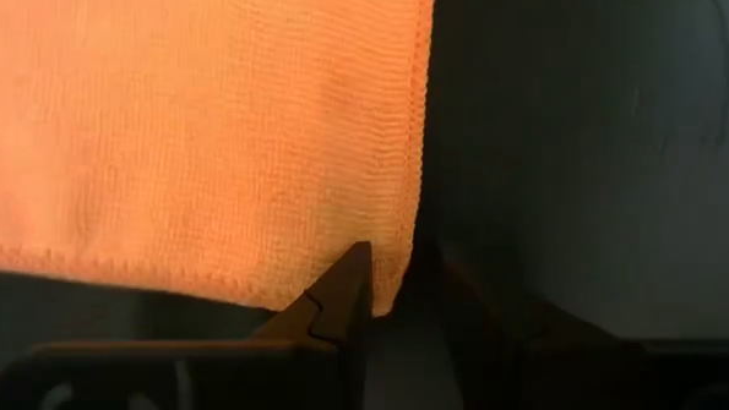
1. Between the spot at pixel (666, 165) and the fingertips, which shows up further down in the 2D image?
the fingertips
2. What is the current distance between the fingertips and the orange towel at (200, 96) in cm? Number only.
7.0
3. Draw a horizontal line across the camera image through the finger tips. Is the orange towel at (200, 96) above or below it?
above
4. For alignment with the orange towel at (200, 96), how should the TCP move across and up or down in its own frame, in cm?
left: 5.3 / up: 4.4
